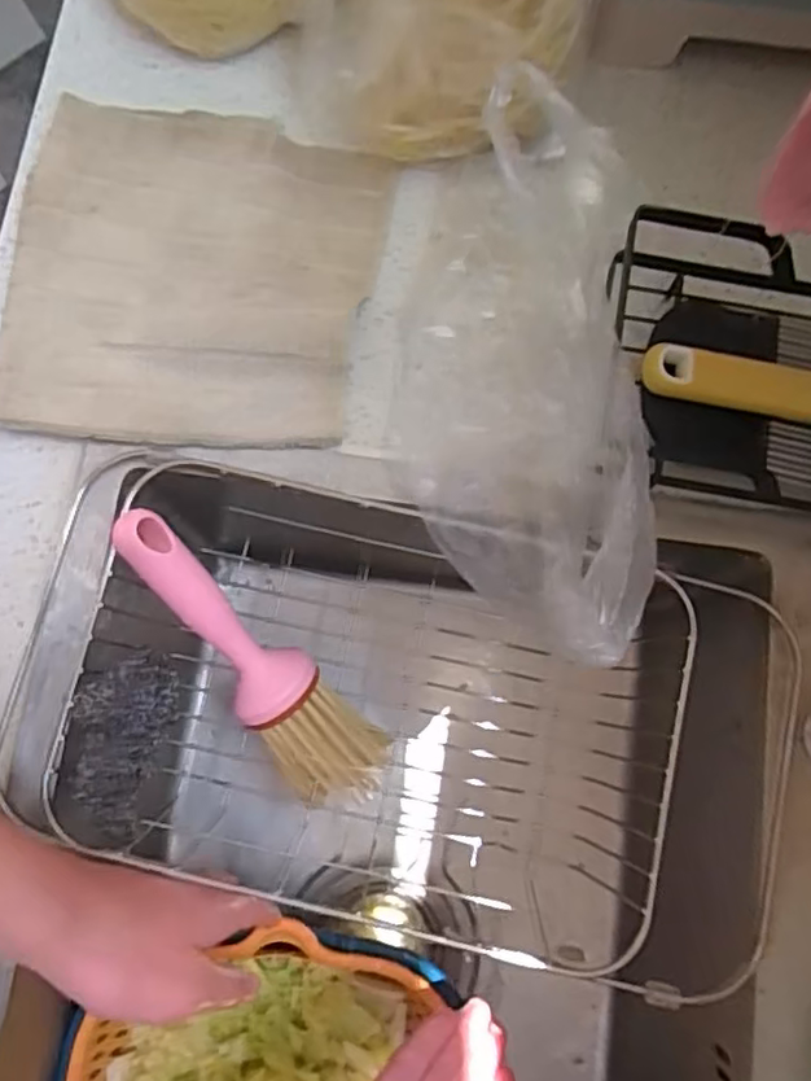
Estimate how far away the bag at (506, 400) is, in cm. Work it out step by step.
Edges: (521, 61), (572, 658)
Real size ≈ 30.8 cm
Size in the image = √((572 − 521)² + (658 − 61)²) = 599 px
Focal length ≈ 790 px
Distance = focal length × real size / size in the image = 790 × 30.8 / 599 = 40.6 cm
